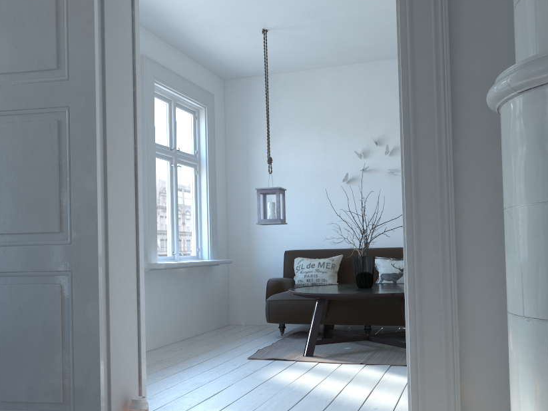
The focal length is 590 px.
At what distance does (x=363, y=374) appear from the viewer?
3.86 meters

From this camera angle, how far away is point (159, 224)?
17.9 ft

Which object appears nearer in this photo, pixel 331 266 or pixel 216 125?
pixel 331 266

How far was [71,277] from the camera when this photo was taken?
255cm

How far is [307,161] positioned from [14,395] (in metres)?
4.43

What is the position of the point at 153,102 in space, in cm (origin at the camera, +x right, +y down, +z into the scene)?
(-105, -89, 520)

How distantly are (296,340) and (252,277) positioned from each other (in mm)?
1460

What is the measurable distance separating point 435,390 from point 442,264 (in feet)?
1.48

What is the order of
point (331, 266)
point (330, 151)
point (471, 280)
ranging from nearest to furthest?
point (471, 280) → point (331, 266) → point (330, 151)

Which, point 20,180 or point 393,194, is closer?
point 20,180

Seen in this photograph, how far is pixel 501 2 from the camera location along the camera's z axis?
2.15 m

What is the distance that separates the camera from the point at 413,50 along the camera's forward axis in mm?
2192

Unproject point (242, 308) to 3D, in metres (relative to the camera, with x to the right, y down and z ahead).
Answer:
(-0.36, 1.17, 6.64)

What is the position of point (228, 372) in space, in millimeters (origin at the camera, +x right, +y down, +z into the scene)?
(-318, 1155, 4029)

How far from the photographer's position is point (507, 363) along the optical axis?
2.06 m

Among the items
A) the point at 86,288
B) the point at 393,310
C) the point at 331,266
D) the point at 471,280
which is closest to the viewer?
the point at 471,280

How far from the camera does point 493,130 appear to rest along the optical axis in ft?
7.00

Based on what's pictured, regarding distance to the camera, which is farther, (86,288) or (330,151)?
(330,151)

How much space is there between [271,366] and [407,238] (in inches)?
92.4

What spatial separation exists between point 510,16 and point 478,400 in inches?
54.0

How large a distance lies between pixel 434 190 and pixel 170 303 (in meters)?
3.74

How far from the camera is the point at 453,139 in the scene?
2.18 m

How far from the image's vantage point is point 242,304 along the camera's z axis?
6.64 metres
